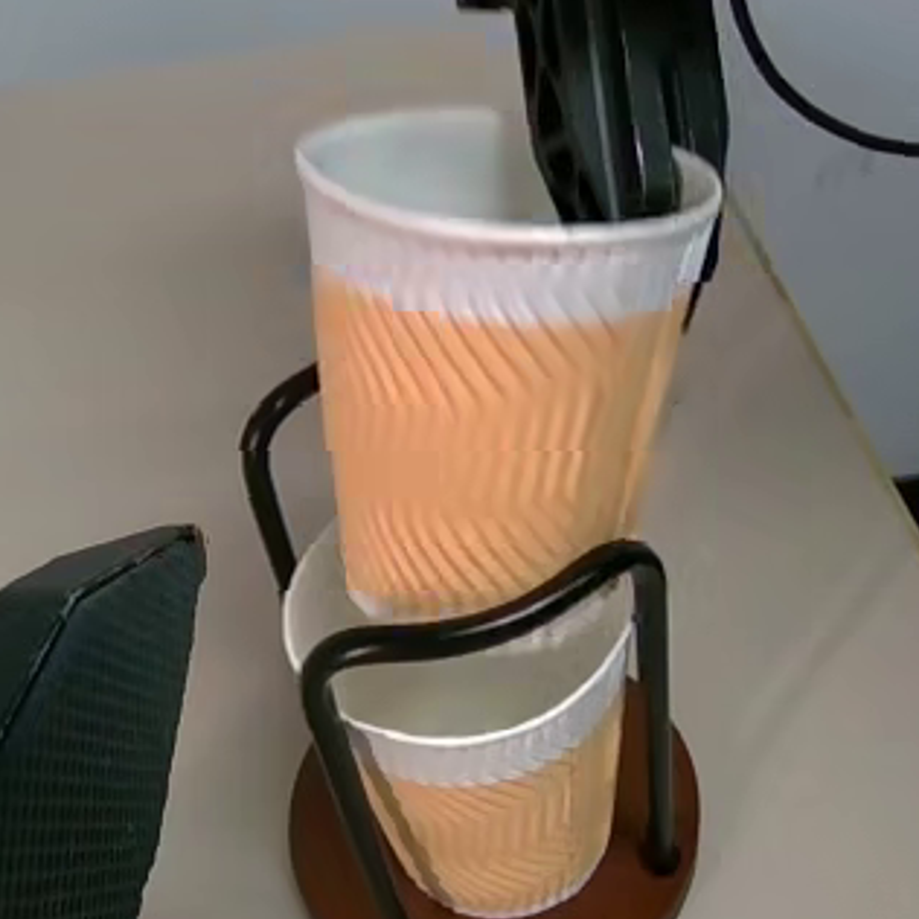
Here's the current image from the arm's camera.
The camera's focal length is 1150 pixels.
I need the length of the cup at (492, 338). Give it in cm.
8.4 cm.

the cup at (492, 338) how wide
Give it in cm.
5.9 cm.

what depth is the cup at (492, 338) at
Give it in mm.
171 mm.

